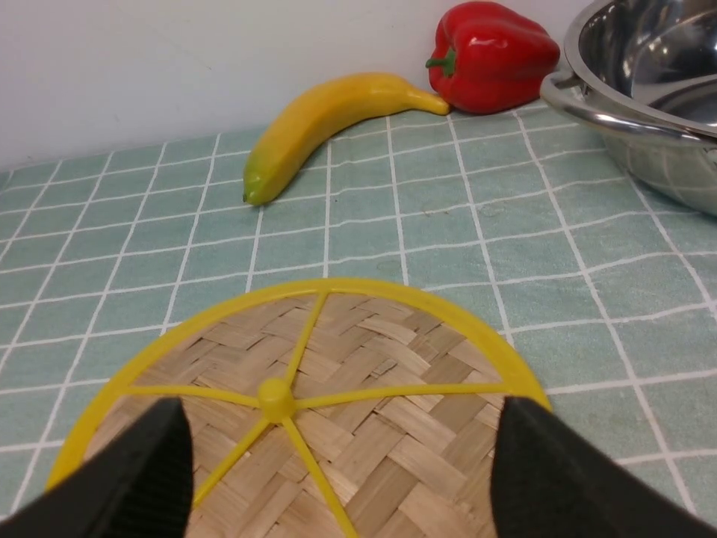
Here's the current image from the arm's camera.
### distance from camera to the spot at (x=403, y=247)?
Roughly 36.9 cm

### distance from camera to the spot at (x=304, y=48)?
Roughly 48.8 cm

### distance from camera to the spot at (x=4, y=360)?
Roughly 34.3 cm

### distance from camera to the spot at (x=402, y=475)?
Roughly 24.9 cm

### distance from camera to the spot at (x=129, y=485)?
Roughly 8.6 cm

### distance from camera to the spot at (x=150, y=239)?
Roughly 41.6 cm

